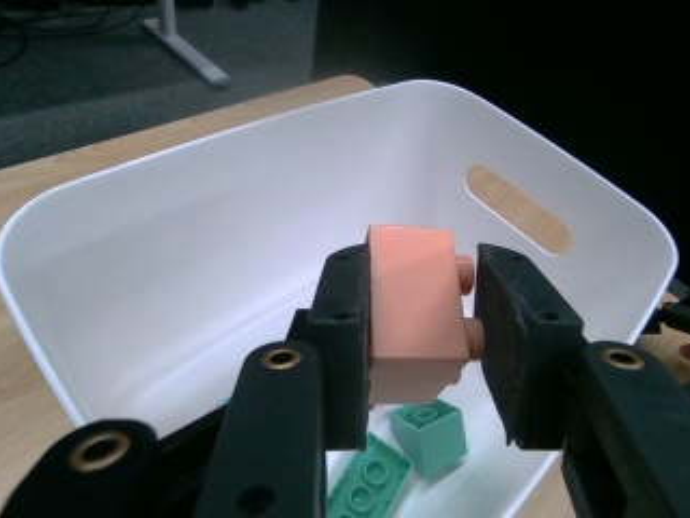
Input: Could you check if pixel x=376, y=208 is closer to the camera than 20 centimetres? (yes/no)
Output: No
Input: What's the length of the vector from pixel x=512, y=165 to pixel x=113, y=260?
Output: 22.7 centimetres
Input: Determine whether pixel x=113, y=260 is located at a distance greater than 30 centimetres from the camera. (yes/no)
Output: No
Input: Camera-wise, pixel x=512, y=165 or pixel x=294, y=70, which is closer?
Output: Pixel x=512, y=165
